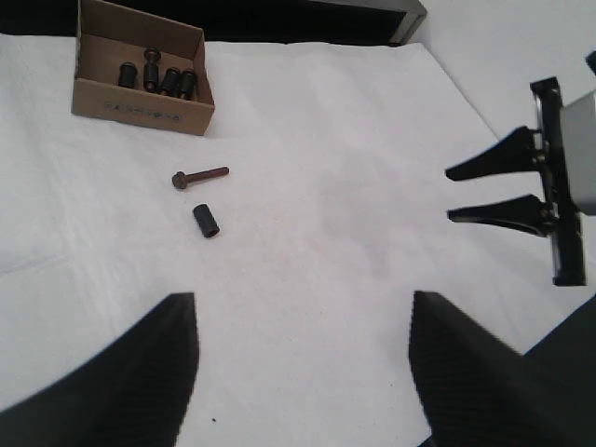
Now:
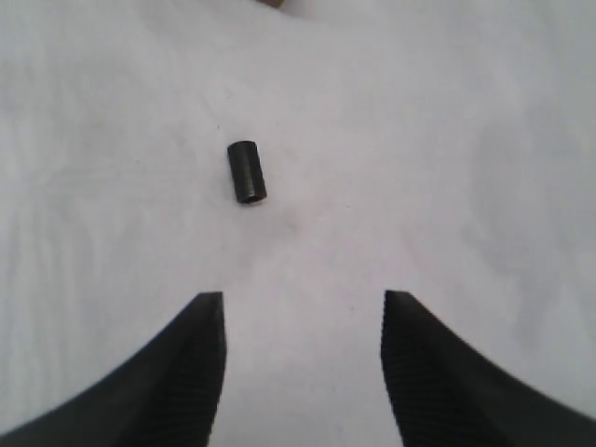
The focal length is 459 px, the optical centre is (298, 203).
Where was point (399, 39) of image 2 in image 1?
[277, 137]
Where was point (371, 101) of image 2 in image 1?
[267, 173]
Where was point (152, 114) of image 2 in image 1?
[149, 203]
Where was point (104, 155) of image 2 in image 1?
[131, 227]
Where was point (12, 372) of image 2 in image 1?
hidden
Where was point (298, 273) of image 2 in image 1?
[247, 266]
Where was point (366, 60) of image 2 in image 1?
[259, 153]
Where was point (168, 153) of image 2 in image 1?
[162, 220]
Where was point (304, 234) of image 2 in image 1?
[245, 246]
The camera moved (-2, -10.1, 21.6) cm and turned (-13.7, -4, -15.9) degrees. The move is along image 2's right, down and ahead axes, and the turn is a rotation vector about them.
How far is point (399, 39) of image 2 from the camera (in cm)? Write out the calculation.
In image 1: (277, 137)
Lens distortion: small
Without the rotation = (277, 137) rotated by (13.7, 4, 15.9) degrees = (345, 21)
Disparity in x = 345 − 399 = -54 px
Pixels from centre = 345 − 298 = 47 px
Depth = (focal length × move right − pixels from centre × move ahead) ÷ disparity = (459 × (-2) − 47 × 21.6) ÷ (-54) = (-918 − 1015.2) ÷ (-54) = -1933.2 ÷ (-54) = 35.8 cm
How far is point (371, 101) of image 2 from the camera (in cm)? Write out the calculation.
In image 1: (267, 173)
Lens distortion: small
Without the rotation = (267, 173) rotated by (13.7, 4, 15.9) degrees = (324, 57)
Disparity in x = 324 − 371 = -47 px
Pixels from centre = 324 − 298 = 26 px
Depth = (focal length × move right − pixels from centre × move ahead) ÷ disparity = (459 × (-2) − 26 × 21.6) ÷ (-47) = (-918 − 561.6) ÷ (-47) = -1479.6 ÷ (-47) = 31.5 cm
